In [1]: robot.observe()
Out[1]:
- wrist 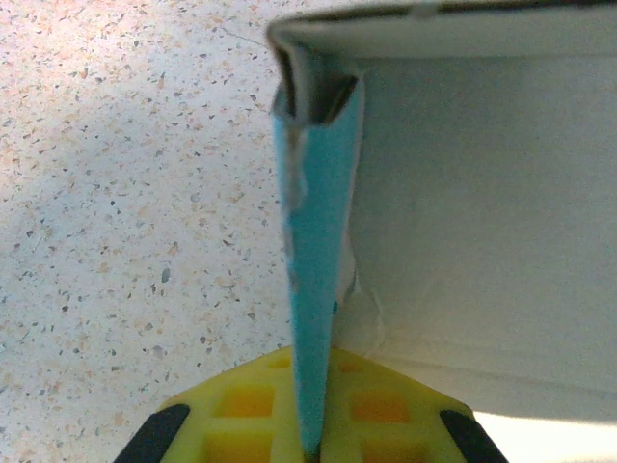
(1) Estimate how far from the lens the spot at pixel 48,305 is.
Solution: Roughly 14.6 cm from the viewpoint.
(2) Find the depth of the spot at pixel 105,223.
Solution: 15.5 cm, roughly.
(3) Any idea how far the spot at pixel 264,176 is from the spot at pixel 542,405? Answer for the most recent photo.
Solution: I'd say 12.6 cm.
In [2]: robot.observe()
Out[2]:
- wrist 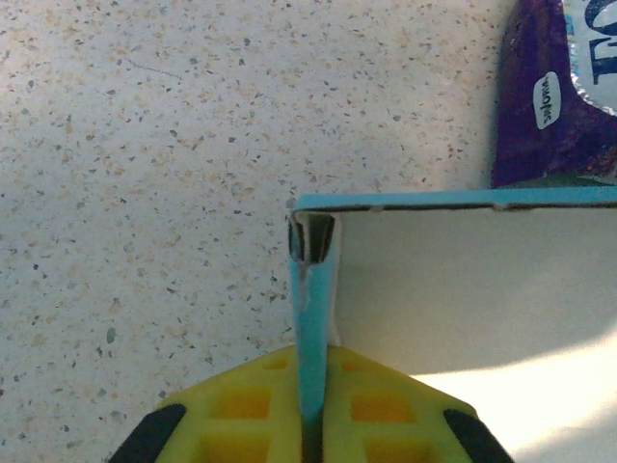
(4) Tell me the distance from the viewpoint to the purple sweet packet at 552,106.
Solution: Maybe 13.9 cm.
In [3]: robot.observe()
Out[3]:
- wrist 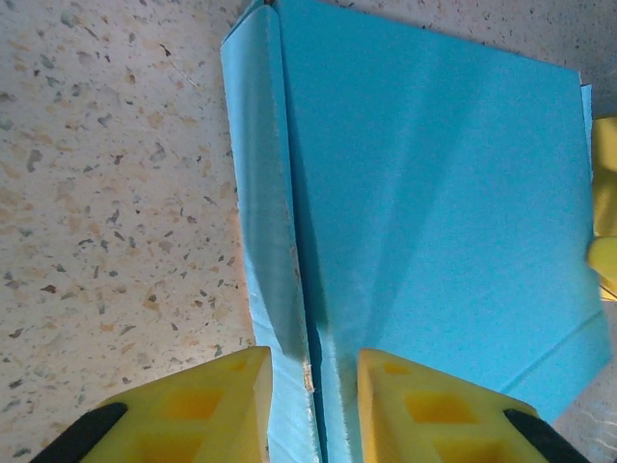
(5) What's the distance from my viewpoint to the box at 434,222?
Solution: Approximately 11.7 cm.
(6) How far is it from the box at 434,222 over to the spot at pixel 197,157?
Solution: Around 7.4 cm.
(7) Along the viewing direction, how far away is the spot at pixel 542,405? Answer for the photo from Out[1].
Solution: 11.5 cm.
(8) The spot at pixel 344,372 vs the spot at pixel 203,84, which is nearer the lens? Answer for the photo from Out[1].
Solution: The spot at pixel 344,372, I think.
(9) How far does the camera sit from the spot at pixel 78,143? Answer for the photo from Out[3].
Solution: Estimated at 8.8 cm.
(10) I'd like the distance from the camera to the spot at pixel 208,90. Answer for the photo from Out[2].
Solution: It's roughly 17.0 cm from the lens.
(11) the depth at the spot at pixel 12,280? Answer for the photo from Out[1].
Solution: Somewhere near 15.1 cm.
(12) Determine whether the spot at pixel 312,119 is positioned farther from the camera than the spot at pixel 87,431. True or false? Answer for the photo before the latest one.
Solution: true
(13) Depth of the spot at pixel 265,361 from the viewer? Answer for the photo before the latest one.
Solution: The camera is 8.1 cm from the spot at pixel 265,361.
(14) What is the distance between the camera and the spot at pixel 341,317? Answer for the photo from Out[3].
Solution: I'd say 9.4 cm.
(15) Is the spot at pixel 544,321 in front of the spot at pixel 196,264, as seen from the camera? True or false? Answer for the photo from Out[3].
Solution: false
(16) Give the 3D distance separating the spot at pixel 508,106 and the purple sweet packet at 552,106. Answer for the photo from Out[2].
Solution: About 2.2 cm.
